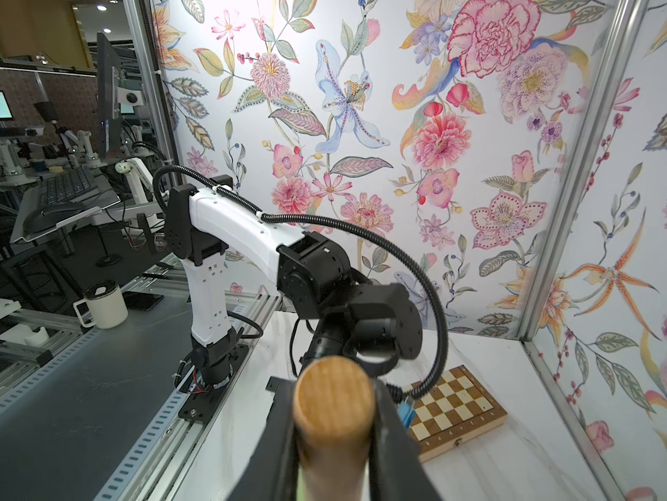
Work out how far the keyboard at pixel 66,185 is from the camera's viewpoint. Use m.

roughly 0.703 metres

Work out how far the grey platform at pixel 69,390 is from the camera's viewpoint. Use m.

roughly 0.632 metres

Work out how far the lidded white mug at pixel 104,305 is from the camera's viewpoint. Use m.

roughly 0.753 metres

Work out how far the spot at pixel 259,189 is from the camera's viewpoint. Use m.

roughly 0.791 metres

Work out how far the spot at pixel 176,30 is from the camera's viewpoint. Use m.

roughly 0.649 metres

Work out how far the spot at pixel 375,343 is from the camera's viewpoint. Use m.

roughly 0.295 metres

